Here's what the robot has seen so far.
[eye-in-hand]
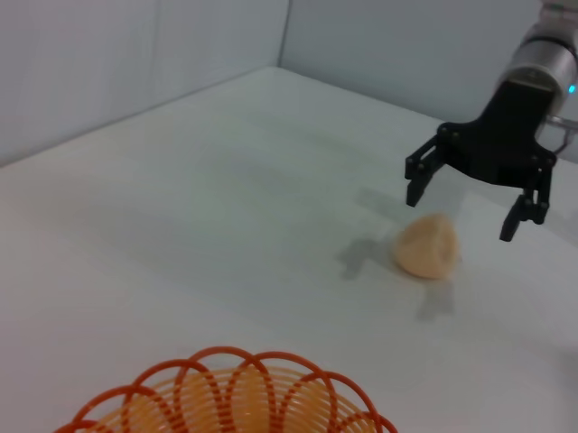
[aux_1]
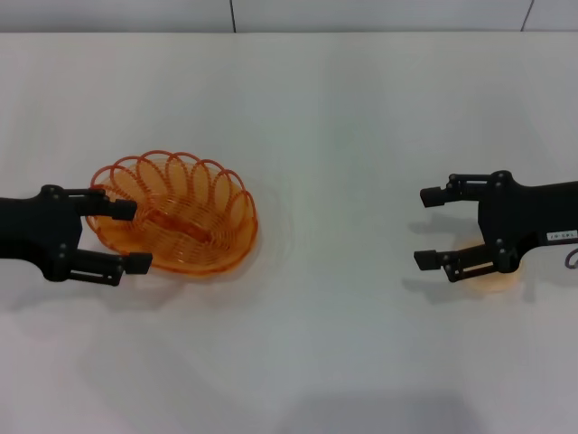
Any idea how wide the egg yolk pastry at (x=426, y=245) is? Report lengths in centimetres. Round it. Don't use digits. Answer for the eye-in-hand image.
Five centimetres
